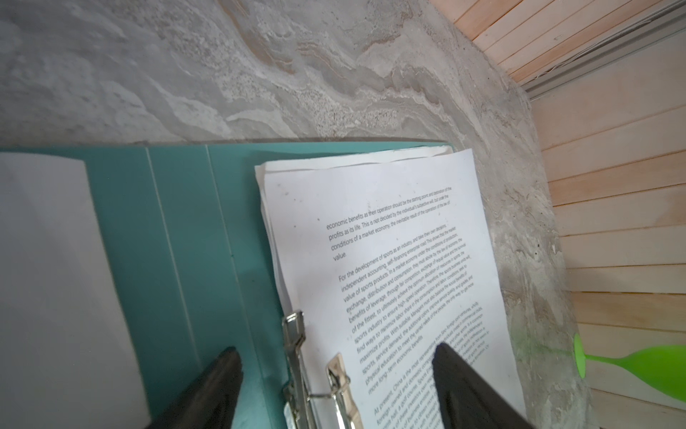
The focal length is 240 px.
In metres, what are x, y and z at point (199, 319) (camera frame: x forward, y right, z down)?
(0.093, -0.053, 0.036)

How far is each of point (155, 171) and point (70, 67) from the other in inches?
1.56

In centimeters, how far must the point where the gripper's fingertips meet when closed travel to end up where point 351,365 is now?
4.3

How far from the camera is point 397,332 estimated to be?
6.14 inches

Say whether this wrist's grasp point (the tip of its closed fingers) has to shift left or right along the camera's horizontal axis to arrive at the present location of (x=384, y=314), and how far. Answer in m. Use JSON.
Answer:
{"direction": "right", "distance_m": 0.031}

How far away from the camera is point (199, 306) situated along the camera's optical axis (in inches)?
3.69

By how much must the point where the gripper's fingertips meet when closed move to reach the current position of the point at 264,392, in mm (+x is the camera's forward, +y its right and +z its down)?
(9, -30, 19)

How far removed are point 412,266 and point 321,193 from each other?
0.09 meters

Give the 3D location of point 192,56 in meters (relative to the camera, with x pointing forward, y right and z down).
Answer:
(0.107, -0.065, -0.068)

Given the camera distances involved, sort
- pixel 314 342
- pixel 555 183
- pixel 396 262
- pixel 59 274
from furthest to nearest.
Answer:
pixel 555 183
pixel 396 262
pixel 314 342
pixel 59 274

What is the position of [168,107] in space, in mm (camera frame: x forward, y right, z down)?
(99, -69, -43)

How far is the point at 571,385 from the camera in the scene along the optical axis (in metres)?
0.40

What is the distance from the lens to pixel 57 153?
77 millimetres

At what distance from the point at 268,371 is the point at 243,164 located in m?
0.09

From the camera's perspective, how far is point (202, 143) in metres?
0.10

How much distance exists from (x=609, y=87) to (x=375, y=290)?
2.215ft

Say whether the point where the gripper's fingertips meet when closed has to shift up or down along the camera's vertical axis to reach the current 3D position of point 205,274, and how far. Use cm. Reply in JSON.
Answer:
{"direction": "up", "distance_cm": 3.0}

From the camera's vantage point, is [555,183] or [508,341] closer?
[508,341]

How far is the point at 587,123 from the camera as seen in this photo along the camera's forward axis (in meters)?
0.50

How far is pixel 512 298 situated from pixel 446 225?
166 millimetres

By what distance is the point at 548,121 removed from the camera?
54.5cm

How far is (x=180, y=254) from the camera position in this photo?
0.305ft

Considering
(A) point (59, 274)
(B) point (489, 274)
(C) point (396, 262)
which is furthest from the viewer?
(B) point (489, 274)

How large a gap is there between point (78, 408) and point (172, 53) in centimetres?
12.3

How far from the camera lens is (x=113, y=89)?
0.290ft

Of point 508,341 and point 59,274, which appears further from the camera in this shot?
point 508,341

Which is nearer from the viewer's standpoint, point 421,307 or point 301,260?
point 301,260
